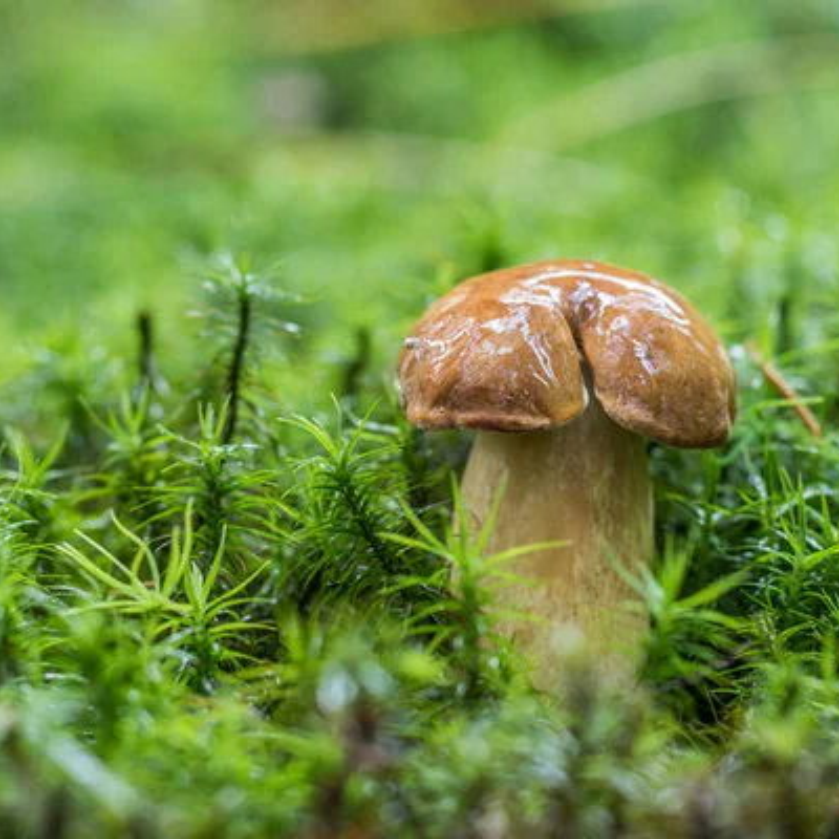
Could you estimate how far the mushroom stem at (577, 514) is from the camera?
[A] 234 mm [B] 112 mm
[A]
Next, the distance between the point at (605, 621) and the brown mushroom cap at (546, 349).
[A] 24 mm [B] 48 mm [C] 97 mm
[B]
Judging from the image, how far is the mushroom at (567, 433) from the mushroom stem at (577, 514)?
[A] 25 mm [B] 14 mm
[B]
What distance separates the brown mushroom cap at (546, 349) from the camera?
[A] 221 mm [B] 153 mm [C] 319 mm [D] 106 mm
[A]
